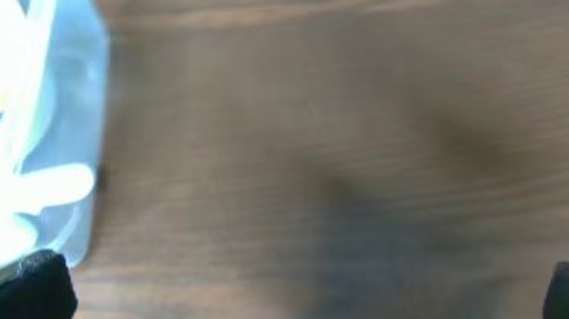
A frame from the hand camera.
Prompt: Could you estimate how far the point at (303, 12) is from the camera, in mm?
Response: 330 mm

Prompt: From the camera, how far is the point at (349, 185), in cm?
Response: 27.2 cm

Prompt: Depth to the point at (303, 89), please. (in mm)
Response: 303 mm

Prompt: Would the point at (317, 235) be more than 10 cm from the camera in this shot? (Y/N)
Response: Y

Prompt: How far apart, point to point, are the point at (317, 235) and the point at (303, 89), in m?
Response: 0.092 m

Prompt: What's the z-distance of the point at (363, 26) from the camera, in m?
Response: 0.320 m

